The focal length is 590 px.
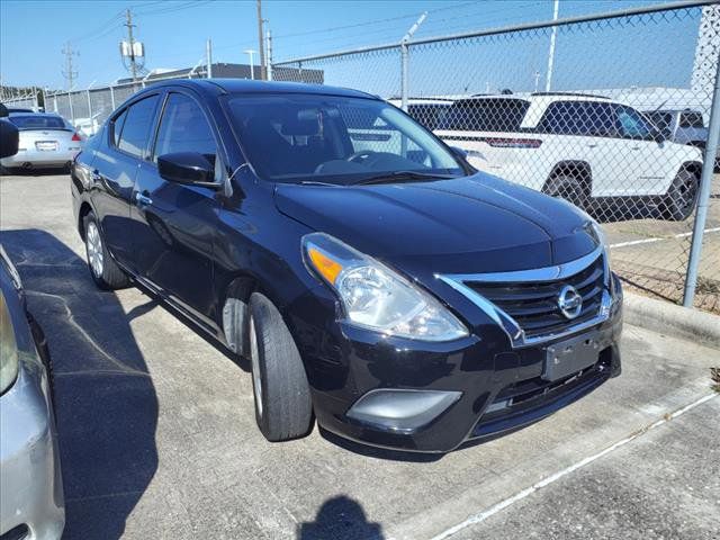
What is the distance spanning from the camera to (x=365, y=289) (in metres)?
2.17

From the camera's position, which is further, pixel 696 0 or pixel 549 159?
pixel 549 159

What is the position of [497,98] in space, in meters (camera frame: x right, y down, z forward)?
(1.63, -2.03, 7.03)

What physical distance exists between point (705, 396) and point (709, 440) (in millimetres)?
527

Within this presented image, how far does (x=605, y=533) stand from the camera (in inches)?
86.0

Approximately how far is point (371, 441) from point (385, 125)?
7.33 feet

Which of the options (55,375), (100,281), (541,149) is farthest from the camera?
(541,149)

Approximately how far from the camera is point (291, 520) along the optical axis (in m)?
2.23

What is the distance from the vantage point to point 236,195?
2.78 metres

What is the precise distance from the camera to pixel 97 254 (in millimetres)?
4844

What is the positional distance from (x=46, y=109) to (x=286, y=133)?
28787 mm

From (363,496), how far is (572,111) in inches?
237

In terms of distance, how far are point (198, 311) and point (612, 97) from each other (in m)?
6.76

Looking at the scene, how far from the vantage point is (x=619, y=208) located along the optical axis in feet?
27.0

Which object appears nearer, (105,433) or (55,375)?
(105,433)

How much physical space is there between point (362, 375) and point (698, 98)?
931cm

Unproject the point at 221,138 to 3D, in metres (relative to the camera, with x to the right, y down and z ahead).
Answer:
(-0.70, -0.66, 3.00)

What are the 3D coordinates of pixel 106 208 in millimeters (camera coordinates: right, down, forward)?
(-1846, -446, 4320)

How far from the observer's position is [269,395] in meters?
2.48

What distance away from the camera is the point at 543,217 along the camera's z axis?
8.90 feet

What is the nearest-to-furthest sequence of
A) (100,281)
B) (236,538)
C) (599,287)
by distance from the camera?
(236,538)
(599,287)
(100,281)

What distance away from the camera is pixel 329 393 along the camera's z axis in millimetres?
2260

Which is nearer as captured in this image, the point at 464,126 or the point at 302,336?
the point at 302,336
